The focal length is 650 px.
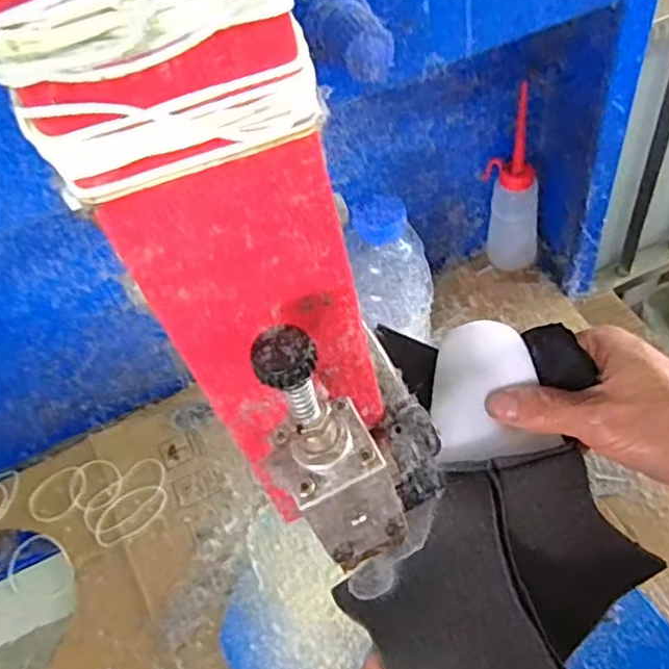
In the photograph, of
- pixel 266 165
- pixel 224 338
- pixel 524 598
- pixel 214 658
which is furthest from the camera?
pixel 214 658

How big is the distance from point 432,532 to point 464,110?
0.390m

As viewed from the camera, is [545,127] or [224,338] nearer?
[224,338]

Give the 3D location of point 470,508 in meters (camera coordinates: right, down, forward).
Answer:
(0.072, 0.091, 0.330)

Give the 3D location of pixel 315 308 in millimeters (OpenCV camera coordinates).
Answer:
(-5, -8, 213)

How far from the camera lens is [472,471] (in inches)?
13.21

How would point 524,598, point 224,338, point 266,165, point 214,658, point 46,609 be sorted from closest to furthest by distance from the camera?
point 266,165
point 224,338
point 524,598
point 214,658
point 46,609

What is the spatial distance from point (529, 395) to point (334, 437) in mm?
152

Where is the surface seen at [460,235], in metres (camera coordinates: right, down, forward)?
(0.133, -0.101, 0.676)

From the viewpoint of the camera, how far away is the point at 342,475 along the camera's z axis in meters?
0.230

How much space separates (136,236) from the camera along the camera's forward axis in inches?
6.72

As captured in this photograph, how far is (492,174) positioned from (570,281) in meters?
0.131

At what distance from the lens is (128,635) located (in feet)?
1.722

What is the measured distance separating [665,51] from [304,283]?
665 millimetres

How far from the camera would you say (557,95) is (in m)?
0.583

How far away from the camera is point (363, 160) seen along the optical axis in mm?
569

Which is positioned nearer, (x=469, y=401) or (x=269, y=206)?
(x=269, y=206)

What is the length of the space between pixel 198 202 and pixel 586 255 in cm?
52.8

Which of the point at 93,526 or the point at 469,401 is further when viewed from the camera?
the point at 93,526

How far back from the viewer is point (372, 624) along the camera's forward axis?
0.322 m

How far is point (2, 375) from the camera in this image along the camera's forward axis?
57.1 cm

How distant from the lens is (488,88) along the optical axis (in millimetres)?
574

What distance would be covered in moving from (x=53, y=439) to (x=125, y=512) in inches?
4.56
